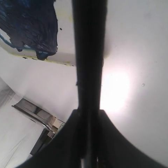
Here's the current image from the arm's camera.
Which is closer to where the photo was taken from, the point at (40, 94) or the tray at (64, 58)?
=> tray at (64, 58)
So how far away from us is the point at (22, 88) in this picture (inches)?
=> 27.8
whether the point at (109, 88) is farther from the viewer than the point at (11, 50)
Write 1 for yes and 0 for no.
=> 0
